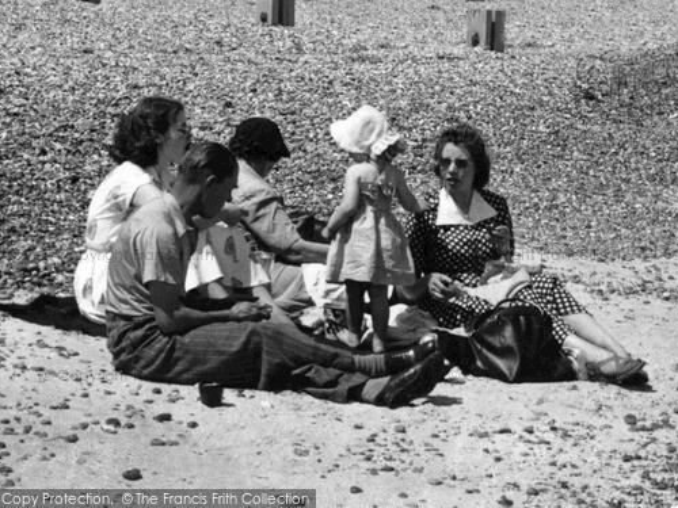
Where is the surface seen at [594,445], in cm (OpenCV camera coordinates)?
(115, 86, 1300)

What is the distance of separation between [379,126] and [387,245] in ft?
2.03

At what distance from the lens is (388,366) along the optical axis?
14.1 m

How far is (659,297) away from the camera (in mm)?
18813

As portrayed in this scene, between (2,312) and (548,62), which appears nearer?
(2,312)

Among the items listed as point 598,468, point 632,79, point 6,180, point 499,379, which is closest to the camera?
point 598,468

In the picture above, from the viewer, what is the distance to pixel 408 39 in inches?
1392

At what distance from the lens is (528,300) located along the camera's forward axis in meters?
15.4

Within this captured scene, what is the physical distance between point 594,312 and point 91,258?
3.83 m

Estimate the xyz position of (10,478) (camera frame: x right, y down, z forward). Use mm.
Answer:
(-1277, 874, 11217)

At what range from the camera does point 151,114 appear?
15015mm

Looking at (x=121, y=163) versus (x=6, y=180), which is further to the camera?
(x=6, y=180)

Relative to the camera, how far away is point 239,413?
517 inches

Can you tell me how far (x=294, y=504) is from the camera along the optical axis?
441 inches

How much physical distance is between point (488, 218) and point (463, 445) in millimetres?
3325

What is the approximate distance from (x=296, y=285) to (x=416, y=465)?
382 cm

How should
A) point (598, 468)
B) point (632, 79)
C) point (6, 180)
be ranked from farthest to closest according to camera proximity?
point (632, 79), point (6, 180), point (598, 468)

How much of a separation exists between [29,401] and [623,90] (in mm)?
19135

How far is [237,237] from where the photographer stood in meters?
15.3

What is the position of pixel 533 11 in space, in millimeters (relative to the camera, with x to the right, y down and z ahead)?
(2968, -3702, 44025)

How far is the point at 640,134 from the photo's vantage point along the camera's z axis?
1143 inches

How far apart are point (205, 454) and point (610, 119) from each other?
1780 centimetres

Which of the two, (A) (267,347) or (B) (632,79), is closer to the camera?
(A) (267,347)
